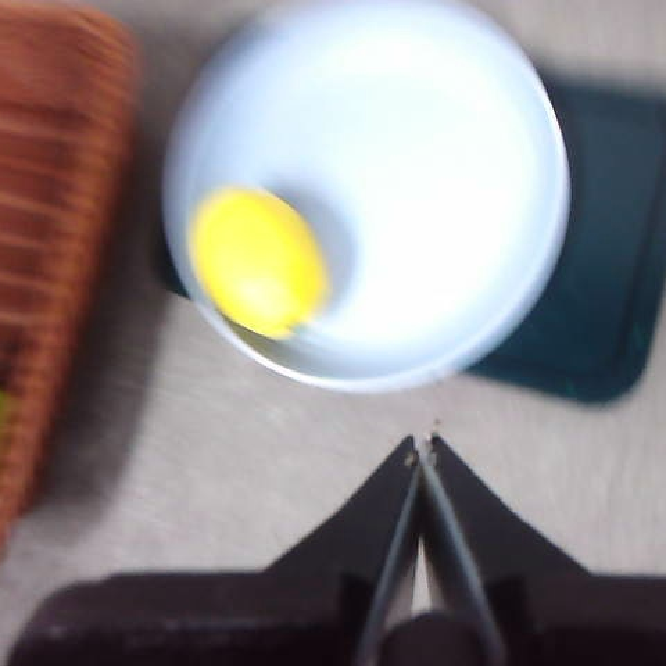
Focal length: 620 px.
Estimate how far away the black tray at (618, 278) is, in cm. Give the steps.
Physical size ≈ 16.0 cm
Edge pixels: (553, 394), (624, 86)
Size in pixels = √((624 − 553)² + (394 − 86)²) = 316 px
Distance from the camera = focal length × physical size / size in pixels = 620 × 16.0 / 316 = 31.4 cm
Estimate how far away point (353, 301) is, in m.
0.32
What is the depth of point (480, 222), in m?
0.31
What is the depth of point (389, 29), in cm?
31.9
